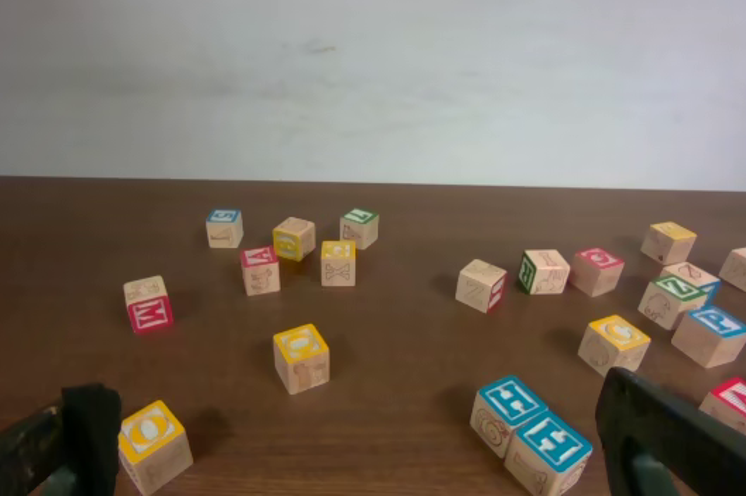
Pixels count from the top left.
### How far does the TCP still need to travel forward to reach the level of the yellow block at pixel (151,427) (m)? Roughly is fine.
0.11 m forward.

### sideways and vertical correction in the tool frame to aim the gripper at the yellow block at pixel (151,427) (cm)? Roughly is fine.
The gripper should go 11 cm left and 13 cm down.

